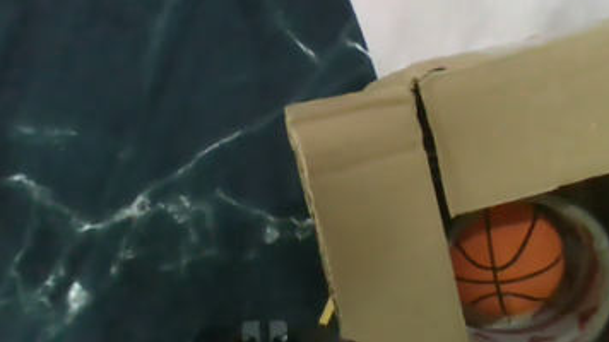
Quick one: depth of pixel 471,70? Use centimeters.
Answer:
28.7 centimeters
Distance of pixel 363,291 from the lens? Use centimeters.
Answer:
26.6 centimeters
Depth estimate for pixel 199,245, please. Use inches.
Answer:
16.6 inches
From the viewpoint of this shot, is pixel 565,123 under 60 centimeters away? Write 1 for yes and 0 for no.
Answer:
1
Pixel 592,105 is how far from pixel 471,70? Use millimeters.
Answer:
49 millimeters
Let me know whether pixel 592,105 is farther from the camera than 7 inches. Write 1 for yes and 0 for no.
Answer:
1
